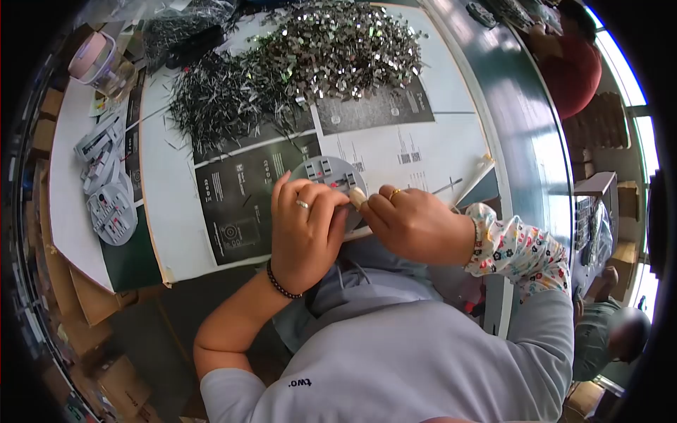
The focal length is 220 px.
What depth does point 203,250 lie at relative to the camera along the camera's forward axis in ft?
0.873

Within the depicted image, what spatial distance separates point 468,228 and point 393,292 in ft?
0.701

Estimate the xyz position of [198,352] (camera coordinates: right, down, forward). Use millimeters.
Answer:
(-205, 194, 235)

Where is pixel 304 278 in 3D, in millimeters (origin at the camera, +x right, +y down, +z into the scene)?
(-34, 60, 232)

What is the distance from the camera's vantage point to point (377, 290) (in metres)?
0.378

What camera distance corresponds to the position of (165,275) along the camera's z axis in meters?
0.258

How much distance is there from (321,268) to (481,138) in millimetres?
347

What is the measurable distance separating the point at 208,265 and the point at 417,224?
27.8 cm

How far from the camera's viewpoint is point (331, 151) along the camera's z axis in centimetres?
27.9

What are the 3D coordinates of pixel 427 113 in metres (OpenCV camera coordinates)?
(0.147, -0.175, 0.287)

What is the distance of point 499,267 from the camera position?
0.199 meters

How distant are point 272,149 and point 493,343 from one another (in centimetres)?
34.9

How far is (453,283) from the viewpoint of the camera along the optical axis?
1.392 meters

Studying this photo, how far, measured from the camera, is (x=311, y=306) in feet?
1.284

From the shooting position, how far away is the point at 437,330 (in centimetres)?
18.2

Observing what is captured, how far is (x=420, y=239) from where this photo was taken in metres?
0.203
